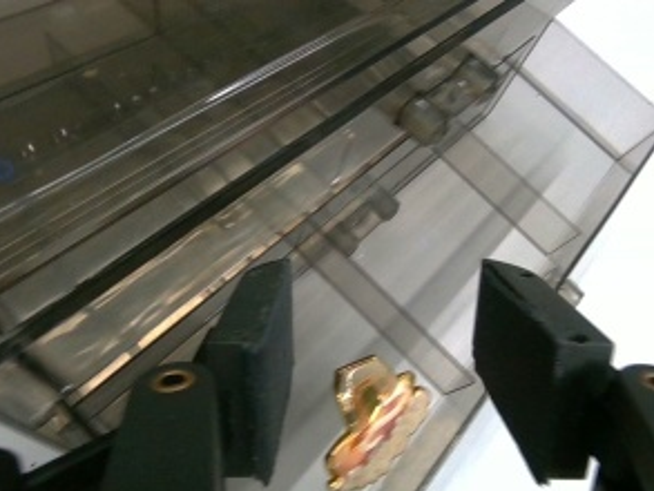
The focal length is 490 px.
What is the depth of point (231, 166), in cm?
8.0
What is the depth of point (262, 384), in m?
0.071
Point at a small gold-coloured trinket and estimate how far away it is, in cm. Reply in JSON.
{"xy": [376, 422], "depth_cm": 12.7}
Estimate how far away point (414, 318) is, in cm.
19.6
